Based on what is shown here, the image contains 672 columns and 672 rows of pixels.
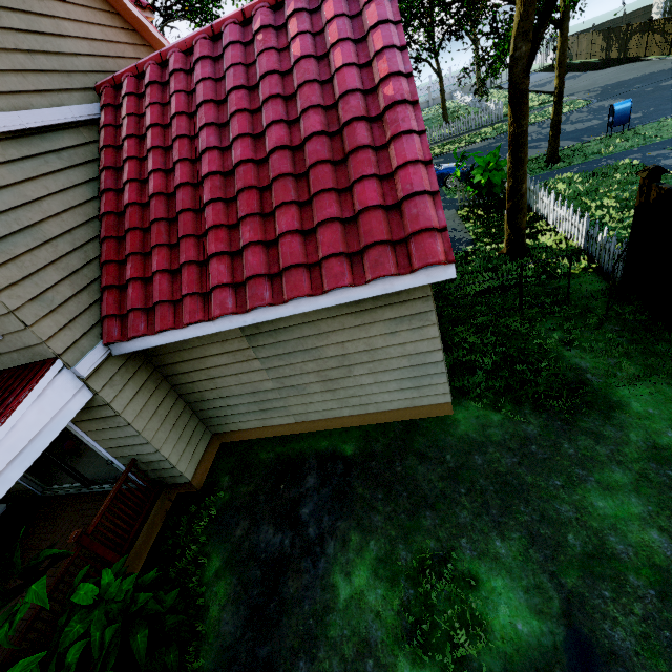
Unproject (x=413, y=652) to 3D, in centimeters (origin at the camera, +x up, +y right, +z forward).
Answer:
(-362, 88, 384)

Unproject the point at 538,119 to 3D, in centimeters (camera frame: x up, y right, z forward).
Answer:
(1376, 1283, 2133)

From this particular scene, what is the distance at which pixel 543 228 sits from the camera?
401 inches

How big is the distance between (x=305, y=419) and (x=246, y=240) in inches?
144

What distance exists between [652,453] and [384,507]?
374 cm

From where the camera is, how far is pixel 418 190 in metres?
3.94

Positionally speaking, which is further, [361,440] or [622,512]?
[361,440]

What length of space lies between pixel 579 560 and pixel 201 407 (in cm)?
636

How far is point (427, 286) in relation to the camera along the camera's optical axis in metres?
4.60

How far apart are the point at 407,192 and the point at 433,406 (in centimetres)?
376

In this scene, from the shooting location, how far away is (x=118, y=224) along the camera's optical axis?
18.0 feet

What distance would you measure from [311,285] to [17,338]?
157 inches

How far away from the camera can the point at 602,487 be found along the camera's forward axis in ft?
14.5

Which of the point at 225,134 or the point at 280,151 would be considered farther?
the point at 225,134

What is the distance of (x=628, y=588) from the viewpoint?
364cm

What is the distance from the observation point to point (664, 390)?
5211 mm

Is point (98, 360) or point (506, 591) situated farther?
point (98, 360)

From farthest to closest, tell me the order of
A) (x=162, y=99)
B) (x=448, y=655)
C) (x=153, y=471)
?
(x=153, y=471), (x=162, y=99), (x=448, y=655)

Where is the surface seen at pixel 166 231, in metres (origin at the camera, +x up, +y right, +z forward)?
(1.59, -2.57, 5.10)

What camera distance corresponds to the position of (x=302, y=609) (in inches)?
178

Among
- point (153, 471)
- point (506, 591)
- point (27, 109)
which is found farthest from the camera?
point (153, 471)

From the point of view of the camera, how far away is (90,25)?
6.23 m

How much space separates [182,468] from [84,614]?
2632 millimetres
